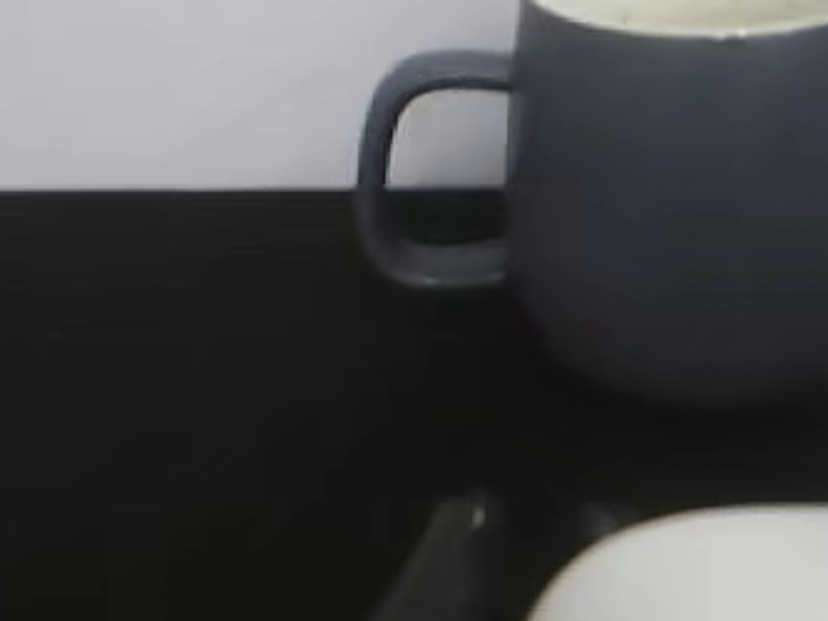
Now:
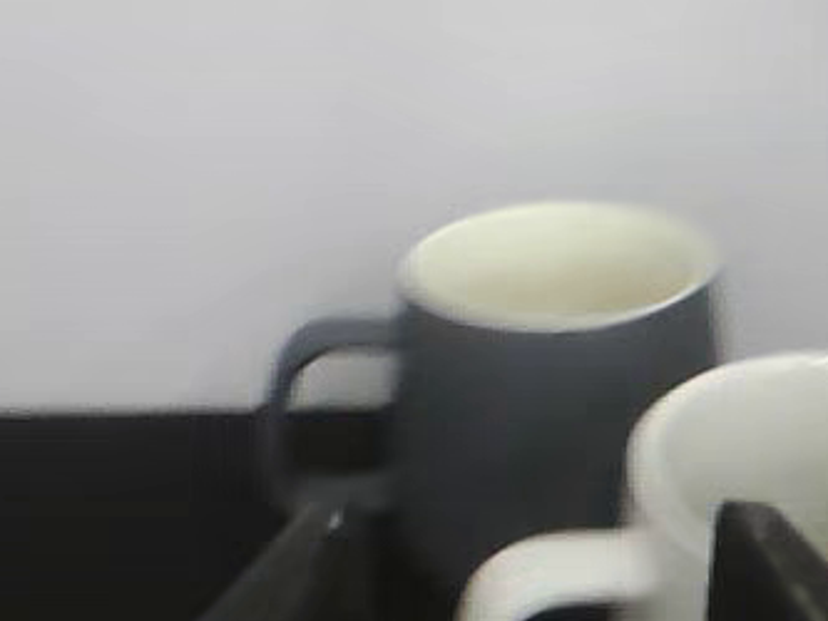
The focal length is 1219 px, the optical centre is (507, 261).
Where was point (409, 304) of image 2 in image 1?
[535, 20]
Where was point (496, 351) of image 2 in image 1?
[646, 68]
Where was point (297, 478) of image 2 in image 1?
[403, 247]
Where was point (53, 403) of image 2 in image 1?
[134, 180]
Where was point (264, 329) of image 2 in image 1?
[364, 94]
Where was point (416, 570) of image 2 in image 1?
[541, 350]
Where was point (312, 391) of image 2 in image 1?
[413, 158]
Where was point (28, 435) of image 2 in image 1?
[106, 210]
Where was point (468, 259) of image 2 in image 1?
out of view
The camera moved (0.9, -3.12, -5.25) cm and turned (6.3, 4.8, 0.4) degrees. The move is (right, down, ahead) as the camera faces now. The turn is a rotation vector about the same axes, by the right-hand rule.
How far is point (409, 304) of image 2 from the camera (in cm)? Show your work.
Match in image 1: (535, 20)
Lens distortion: small
With the camera's turn undone = (535, 20) rotated by (-6.3, -4.8, -0.4) degrees = (432, 157)
Parallax in y = 157 - 304 = -147 px
Pixels from centre = 157 - 261 = -104 px
Depth = (focal length * move down - pixels from centre * move ahead) / parallax = (1219 * (-3.12) - (-104) * (-5.25)) / (-147) = (-3803.28 - 546) / (-147) = -4349.28 / (-147) = 29.6 cm
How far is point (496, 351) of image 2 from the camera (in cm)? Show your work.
Match in image 1: (646, 68)
Lens distortion: small
With the camera's turn undone = (646, 68) rotated by (-6.3, -4.8, -0.4) degrees = (541, 204)
Parallax in y = 204 - 351 = -147 px
Pixels from centre = 204 - 261 = -57 px
Depth = (focal length * move down - pixels from centre * move ahead) / parallax = (1219 * (-3.12) - (-57) * (-5.25)) / (-147) = (-3803.28 - 299.25) / (-147) = -4102.53 / (-147) = 27.9 cm
